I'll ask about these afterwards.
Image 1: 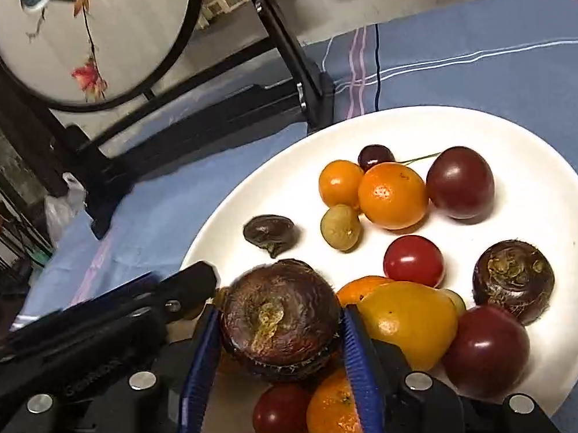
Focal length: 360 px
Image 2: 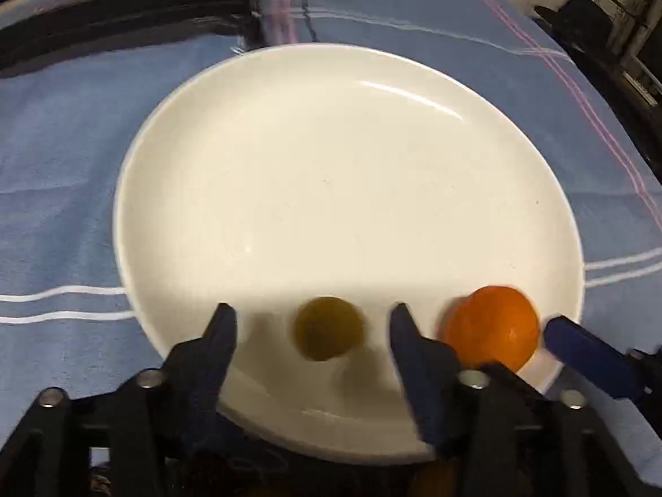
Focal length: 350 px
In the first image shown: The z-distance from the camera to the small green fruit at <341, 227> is 21.0cm.
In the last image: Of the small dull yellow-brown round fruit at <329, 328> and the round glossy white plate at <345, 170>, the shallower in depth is the small dull yellow-brown round fruit.
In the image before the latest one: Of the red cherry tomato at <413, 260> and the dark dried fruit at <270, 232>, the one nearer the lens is the red cherry tomato.
